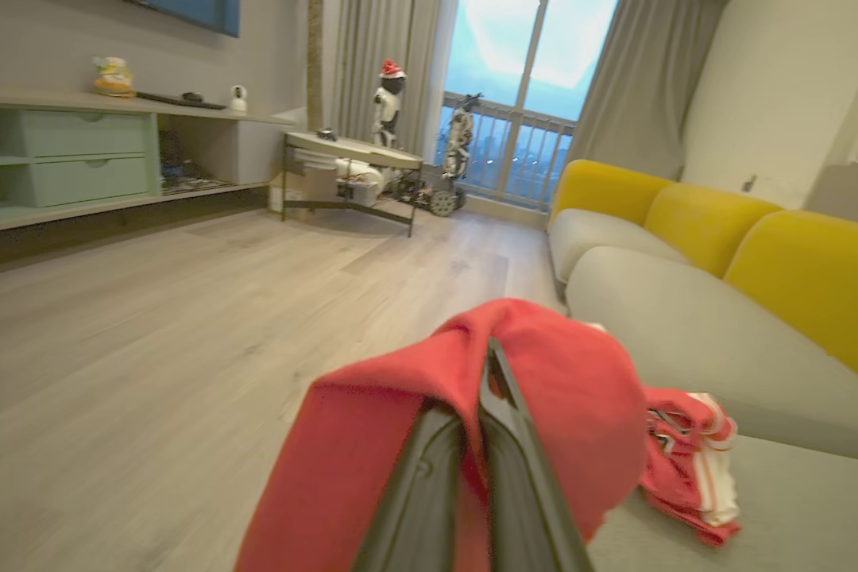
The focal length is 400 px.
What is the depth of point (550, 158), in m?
3.791
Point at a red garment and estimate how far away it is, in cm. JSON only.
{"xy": [688, 487], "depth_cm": 34.7}
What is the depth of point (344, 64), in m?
3.319
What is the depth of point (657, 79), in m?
3.125
